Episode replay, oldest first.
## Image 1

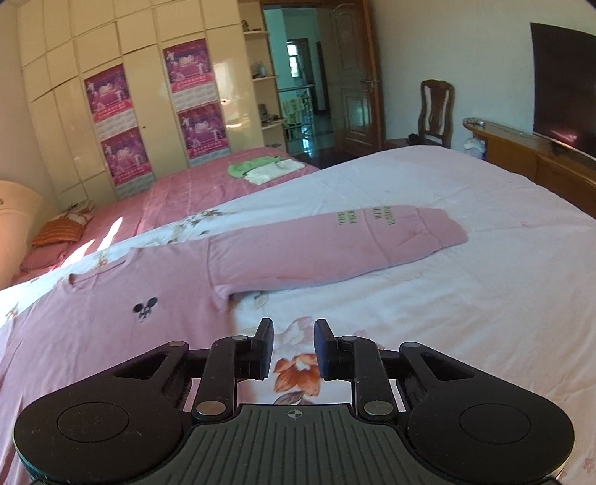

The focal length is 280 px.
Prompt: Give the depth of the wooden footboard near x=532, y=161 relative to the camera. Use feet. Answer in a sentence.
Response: I'd estimate 3 ft.

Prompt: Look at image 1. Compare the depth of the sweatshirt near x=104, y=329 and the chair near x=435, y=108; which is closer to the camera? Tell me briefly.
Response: The sweatshirt, by the look of it.

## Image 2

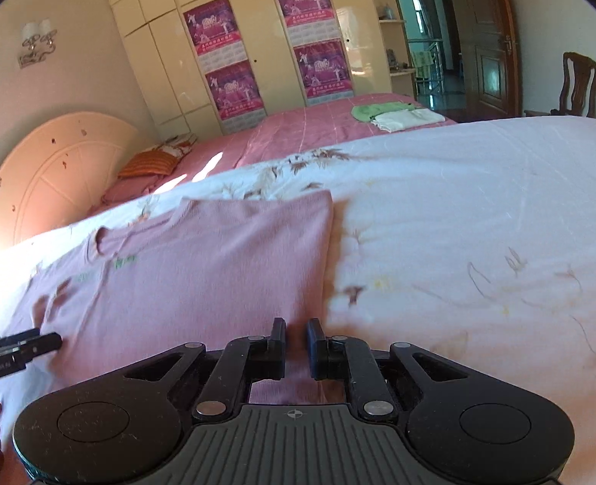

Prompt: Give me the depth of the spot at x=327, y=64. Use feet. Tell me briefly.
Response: Somewhere near 6 ft.

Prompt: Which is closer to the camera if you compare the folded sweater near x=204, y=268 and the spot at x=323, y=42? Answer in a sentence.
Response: The closer one is the folded sweater near x=204, y=268.

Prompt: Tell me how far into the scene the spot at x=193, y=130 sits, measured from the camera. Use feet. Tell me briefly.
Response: Roughly 7 ft from the viewpoint.

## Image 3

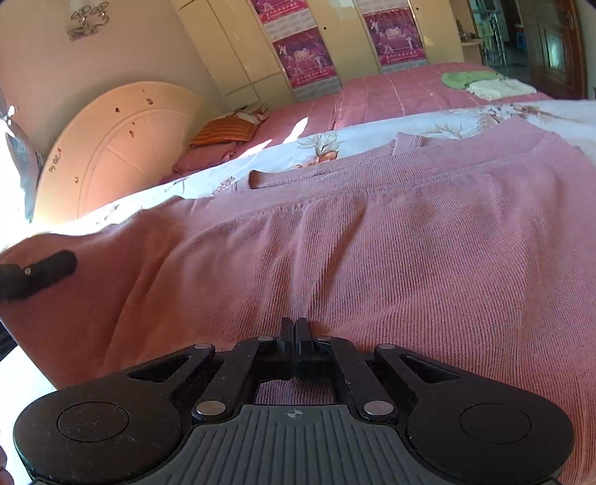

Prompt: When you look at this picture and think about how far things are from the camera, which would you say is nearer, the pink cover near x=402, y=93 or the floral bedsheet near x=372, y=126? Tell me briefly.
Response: the floral bedsheet

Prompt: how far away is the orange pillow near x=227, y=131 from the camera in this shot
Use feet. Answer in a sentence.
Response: I'd estimate 5 ft.

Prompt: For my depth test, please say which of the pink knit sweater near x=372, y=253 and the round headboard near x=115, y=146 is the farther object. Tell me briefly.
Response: The round headboard, I'd say.

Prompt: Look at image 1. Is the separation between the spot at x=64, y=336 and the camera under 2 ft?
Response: Yes.

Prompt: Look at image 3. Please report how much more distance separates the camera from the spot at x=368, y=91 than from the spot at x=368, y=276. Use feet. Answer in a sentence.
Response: I'd say 4 ft.

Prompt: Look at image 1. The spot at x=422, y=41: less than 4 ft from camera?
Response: No.

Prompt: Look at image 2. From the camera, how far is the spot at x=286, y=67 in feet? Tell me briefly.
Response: Maybe 6 ft.

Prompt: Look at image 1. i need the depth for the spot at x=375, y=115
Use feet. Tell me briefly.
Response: 8 ft or so.

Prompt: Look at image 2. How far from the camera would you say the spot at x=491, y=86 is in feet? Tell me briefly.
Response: Close to 6 ft.

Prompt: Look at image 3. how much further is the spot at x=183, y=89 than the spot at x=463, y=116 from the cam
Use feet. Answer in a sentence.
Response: The gap is 5 ft.

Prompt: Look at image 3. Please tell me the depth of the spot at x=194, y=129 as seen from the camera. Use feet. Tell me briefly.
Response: About 6 ft from the camera.

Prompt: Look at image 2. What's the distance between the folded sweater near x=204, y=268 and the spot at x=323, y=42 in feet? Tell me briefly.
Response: Just about 7 ft.

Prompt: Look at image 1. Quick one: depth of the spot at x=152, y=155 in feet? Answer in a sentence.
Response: That's 7 ft.

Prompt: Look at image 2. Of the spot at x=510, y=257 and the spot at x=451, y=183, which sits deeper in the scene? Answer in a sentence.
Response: The spot at x=451, y=183 is further away.

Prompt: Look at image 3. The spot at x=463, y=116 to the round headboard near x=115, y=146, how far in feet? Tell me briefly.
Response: Looks like 5 ft.

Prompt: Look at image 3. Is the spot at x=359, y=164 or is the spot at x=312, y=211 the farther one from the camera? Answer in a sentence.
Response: The farther one is the spot at x=359, y=164.

